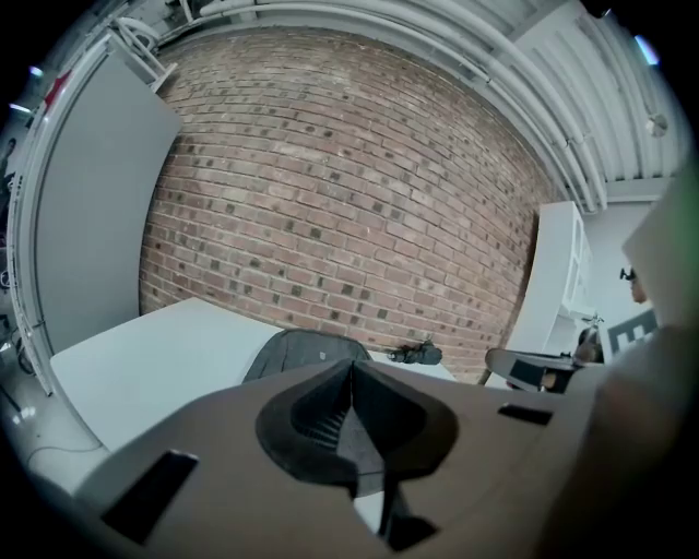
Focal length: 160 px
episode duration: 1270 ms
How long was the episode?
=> 1270 ms
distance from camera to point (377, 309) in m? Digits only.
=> 0.691
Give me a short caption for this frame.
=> Fisheye wrist view facing a brick wall
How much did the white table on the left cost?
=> Can't tell the table's price from a photo.
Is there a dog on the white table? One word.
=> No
